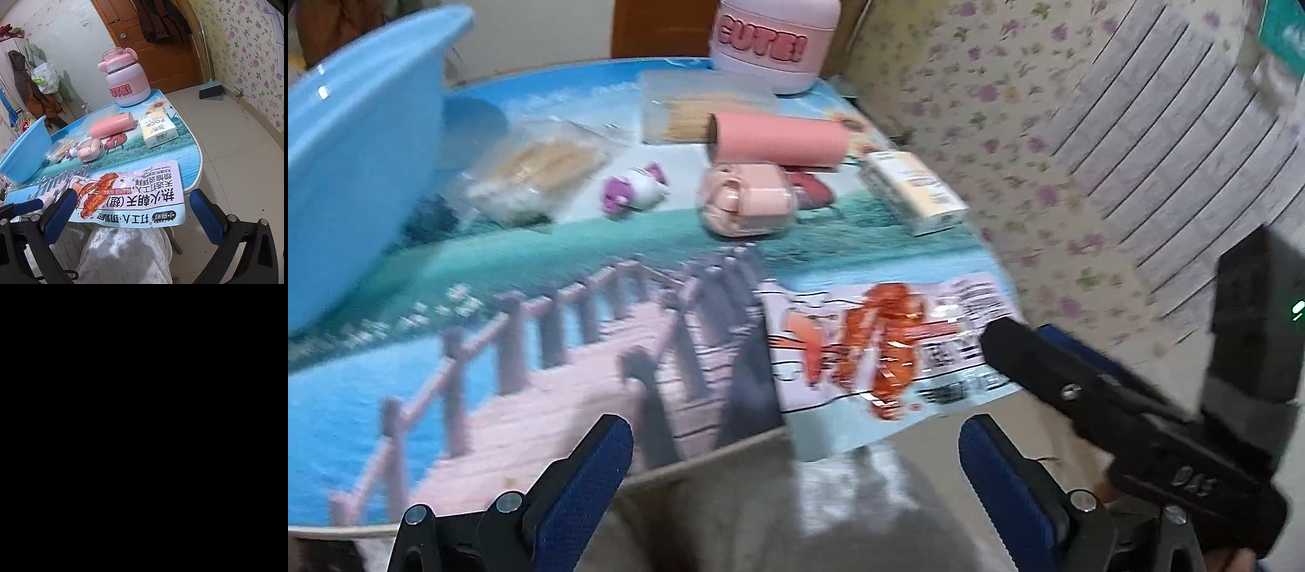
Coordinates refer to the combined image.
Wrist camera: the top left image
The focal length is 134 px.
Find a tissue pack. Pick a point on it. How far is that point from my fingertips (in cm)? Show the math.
Where the fingertips would meet: at (134, 186), depth ≈ 12.9 cm
Tissue pack: at (158, 129), depth ≈ 18.2 cm
Forward = object depth - fingertip depth = 18.2 - 12.9 = 5.3 cm
Right of the fingertips ≈ 3.4 cm
Down from the fingertips ≈ -6.5 cm
Straight-line distance = √(forward² + right² + down²) = √(5.3² + 3.4² + (-6.5)²) = 9.0 cm
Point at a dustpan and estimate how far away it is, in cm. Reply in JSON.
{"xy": [211, 89], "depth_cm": 111.1}
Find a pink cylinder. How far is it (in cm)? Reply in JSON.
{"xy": [111, 128], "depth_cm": 24.7}
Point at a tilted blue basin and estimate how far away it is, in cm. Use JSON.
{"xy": [26, 150], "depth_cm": 25.2}
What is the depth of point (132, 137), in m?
0.231
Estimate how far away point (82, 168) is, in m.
0.221
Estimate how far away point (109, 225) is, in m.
0.125
